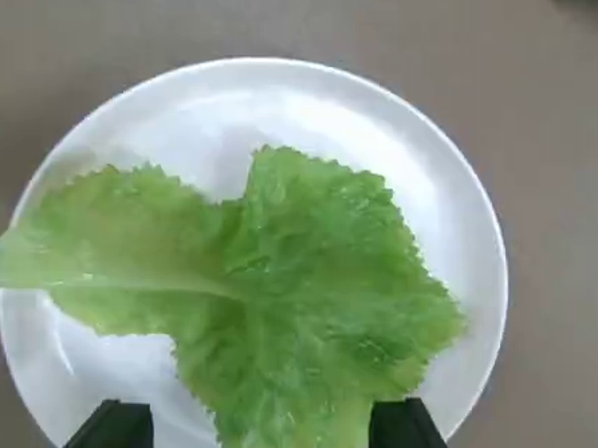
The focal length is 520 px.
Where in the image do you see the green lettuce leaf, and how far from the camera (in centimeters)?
(268, 298), 18.9 centimeters

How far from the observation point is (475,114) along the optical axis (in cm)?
19.7

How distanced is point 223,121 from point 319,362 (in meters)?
0.096

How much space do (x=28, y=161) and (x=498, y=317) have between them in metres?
0.182

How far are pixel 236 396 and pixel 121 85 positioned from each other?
0.120 meters

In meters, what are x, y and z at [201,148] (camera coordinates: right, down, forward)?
(-0.033, -0.026, 0.178)

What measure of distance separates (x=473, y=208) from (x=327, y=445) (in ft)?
0.356

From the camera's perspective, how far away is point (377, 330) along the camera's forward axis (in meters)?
0.198

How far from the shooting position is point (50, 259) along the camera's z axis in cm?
17.0

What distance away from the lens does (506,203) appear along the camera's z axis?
0.206m

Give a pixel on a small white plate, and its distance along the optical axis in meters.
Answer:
(268, 112), 0.177 meters

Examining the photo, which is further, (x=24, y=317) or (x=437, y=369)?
(x=437, y=369)

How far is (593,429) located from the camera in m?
0.238

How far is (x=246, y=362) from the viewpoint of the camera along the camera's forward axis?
19.2cm

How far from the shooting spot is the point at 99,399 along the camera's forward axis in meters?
0.194

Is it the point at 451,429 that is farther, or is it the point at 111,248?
the point at 451,429

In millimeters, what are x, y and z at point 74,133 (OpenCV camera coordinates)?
(-72, -29, 167)

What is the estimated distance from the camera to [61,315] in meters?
0.184
